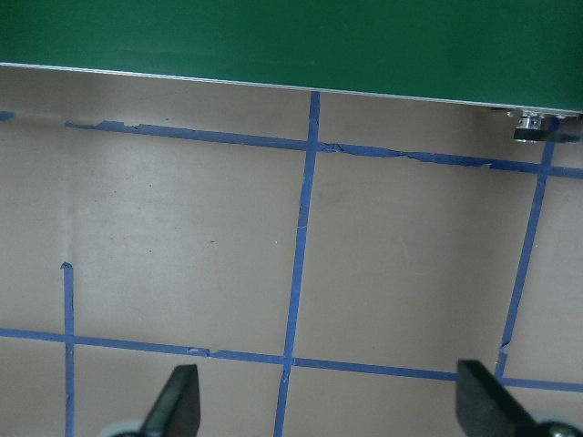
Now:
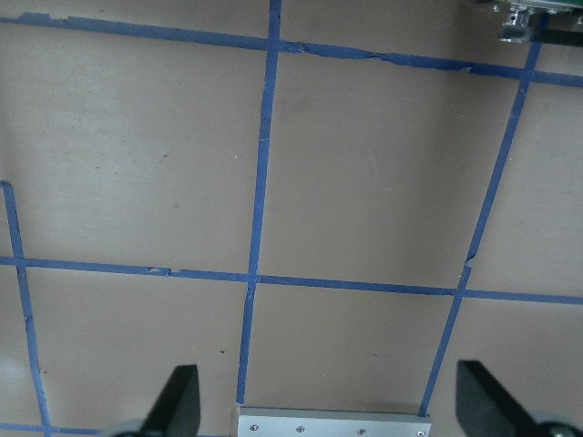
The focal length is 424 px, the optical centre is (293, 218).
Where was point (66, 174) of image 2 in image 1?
[121, 257]
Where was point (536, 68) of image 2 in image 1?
[553, 164]
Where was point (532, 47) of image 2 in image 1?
[546, 146]
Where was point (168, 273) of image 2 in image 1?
[207, 353]
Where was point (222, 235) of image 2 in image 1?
[260, 316]
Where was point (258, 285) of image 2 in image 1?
[293, 368]
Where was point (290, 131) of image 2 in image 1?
[326, 220]
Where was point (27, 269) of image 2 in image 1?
[75, 347]
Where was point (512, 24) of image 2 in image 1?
[525, 127]
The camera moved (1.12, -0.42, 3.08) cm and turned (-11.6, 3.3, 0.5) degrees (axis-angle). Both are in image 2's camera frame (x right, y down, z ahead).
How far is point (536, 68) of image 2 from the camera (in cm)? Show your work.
Match in image 1: (553, 164)
Lens distortion: small
With the camera's turn undone = (553, 164) rotated by (11.6, -3.3, -0.5) degrees = (531, 74)
Parallax in y = 74 - 68 = 6 px, too small to triangulate
Depth by eye ~ 39.3 cm
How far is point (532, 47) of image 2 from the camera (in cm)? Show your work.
Match in image 1: (546, 146)
Lens distortion: small
With the camera's turn undone = (546, 146) rotated by (11.6, -3.3, -0.5) degrees = (526, 55)
Parallax in y = 55 - 47 = 8 px, too small to triangulate
Depth by eye ~ 38.6 cm
